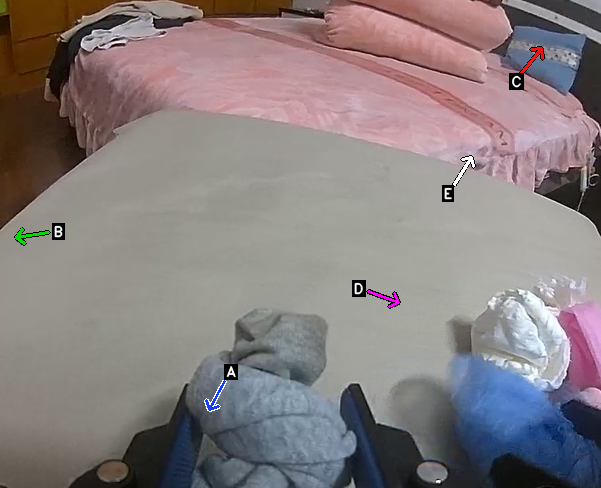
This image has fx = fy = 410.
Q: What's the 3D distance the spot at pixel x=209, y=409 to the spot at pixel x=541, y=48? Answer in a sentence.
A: The distance separating the spot at pixel x=209, y=409 and the spot at pixel x=541, y=48 is roughly 219.0 cm.
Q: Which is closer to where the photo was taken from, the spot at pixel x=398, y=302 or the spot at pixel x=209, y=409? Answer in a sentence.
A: Depth-wise, of the spot at pixel x=398, y=302 and the spot at pixel x=209, y=409, the nearer is the spot at pixel x=209, y=409.
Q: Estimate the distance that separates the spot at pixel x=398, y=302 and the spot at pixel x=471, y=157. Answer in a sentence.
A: As the crow flies, the spot at pixel x=398, y=302 to the spot at pixel x=471, y=157 is 66.7 cm.
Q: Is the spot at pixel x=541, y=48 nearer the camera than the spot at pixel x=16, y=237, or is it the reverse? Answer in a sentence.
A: Between the spot at pixel x=541, y=48 and the spot at pixel x=16, y=237, the lens is nearest to the spot at pixel x=16, y=237.
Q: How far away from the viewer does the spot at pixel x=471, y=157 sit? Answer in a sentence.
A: The scene depth at the spot at pixel x=471, y=157 is 80.2 cm.
